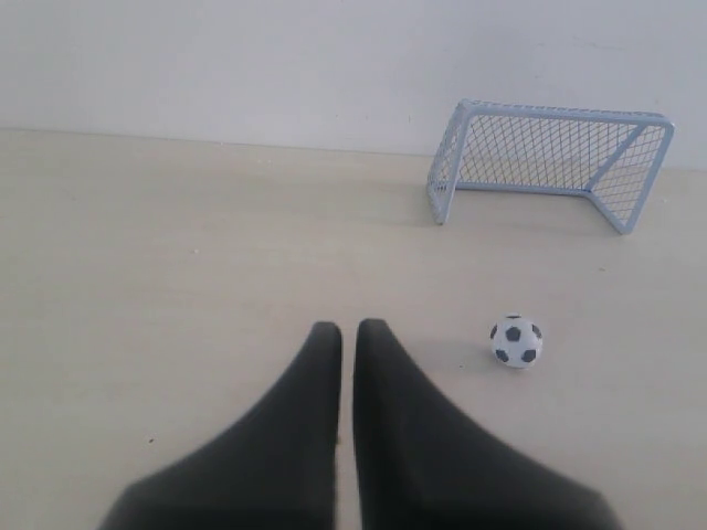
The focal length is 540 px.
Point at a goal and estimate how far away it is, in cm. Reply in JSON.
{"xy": [552, 165], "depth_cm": 65.1}
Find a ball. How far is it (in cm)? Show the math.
Position in the image: (516, 341)
Opposite edges: (516, 315), (516, 368)
Apparent size = 368 - 315 = 53 px
True size ≈ 3.7 cm
Distance = focal length * true size / apparent size = 540 * 3.7 / 53 = 37.7 cm
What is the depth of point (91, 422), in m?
0.330
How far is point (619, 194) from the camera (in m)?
0.601
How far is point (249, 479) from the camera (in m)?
0.061
